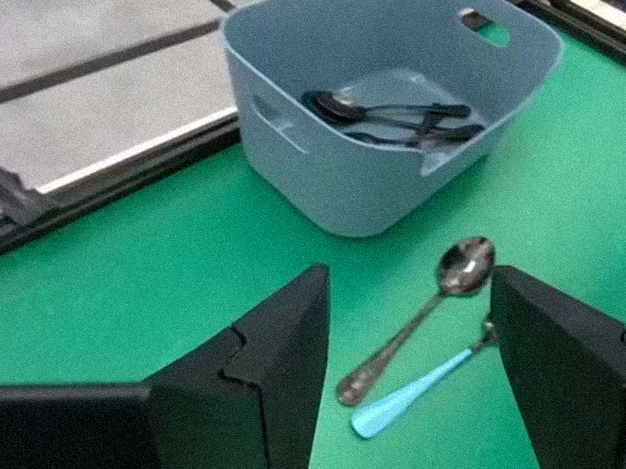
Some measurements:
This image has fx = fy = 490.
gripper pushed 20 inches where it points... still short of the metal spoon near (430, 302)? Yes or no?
No.
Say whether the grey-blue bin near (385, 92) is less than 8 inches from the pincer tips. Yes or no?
No.
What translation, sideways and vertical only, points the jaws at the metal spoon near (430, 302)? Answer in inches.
1.4 inches right, then 5.4 inches down.
